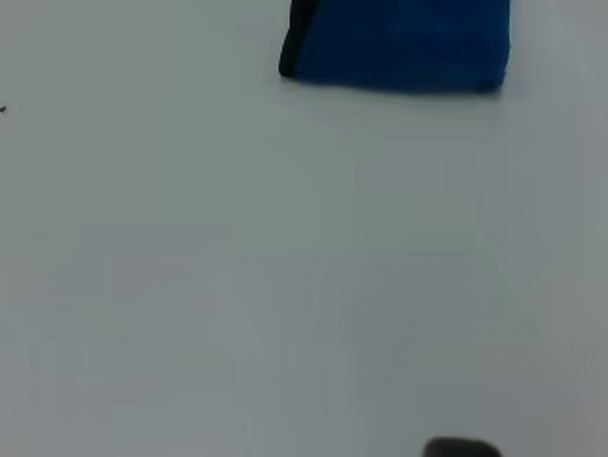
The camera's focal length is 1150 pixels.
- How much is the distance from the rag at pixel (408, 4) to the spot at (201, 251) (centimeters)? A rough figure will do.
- About 17cm.
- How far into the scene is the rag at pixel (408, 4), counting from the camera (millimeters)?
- Around 598mm.
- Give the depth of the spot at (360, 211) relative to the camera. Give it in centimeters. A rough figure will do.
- I'd say 56cm.
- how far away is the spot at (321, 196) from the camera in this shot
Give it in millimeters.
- Roughly 560mm.
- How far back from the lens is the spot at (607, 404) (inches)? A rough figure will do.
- About 20in.
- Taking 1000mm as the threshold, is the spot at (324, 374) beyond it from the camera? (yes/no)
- No
